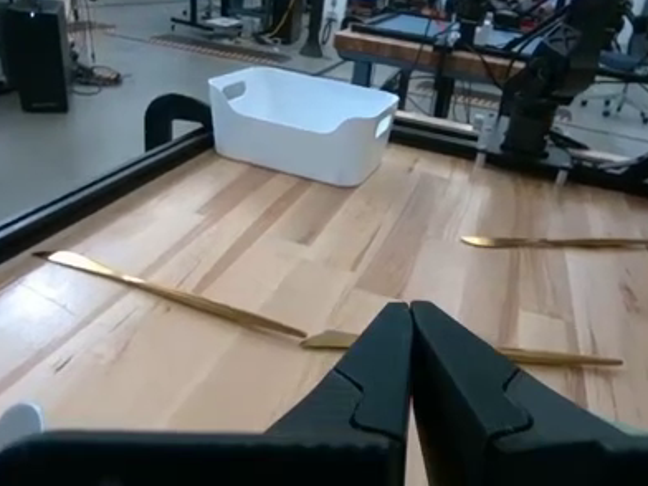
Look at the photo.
Prompt: The spot at pixel <195, 204> or the spot at pixel <5, 197>: which one is farther away from the camera?
Response: the spot at pixel <5, 197>

Prompt: Determine whether the spot at pixel <395, 268> is positioned at a distance of less than 100 centimetres from the camera. Write 1 for yes and 0 for no.
Response: 1

Prompt: Assess if the spot at pixel <443, 468> is at a larger distance from the camera than the spot at pixel <7, 162>. Write 1 for yes and 0 for no.
Response: 0

Prompt: Depth check: is the spot at pixel <161, 205> in front of the spot at pixel <10, 106> from the camera's point of view? Write 1 for yes and 0 for no.
Response: 1

Prompt: Any idea how far the spot at pixel <5, 197> is from the spot at pixel <10, 106> in cm?
Response: 135.2 centimetres

Prompt: Can you estimate how far the spot at pixel <443, 468> is from the spot at pixel <395, 268> in cm?
Response: 37.1 centimetres

Prompt: If you measured straight from the spot at pixel <7, 162> to the spot at pixel <195, 204> with a ruler, what would you get in cm?
Response: 260.1 centimetres

